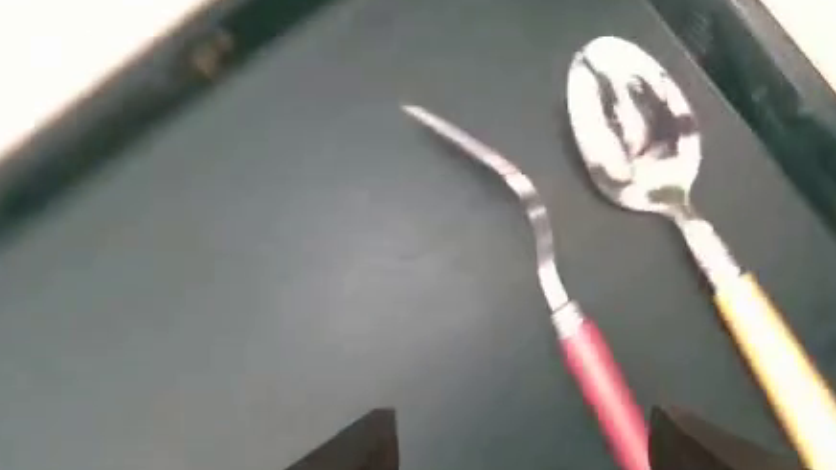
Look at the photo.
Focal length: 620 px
Relative to where the gripper currently aims, the orange-handled spoon at (689, 225) lies 7.2 cm to the right and 1.3 cm up.
Moving straight along its axis, the tool tip reaches the level of the orange-handled spoon at (689, 225) after 13.1 cm.
The arm's lateral step to align the jaws with the red-handled fork at (566, 330) is 2.6 cm to the right.
Moving straight along its axis, the tool tip reaches the level of the red-handled fork at (566, 330) after 11.7 cm.
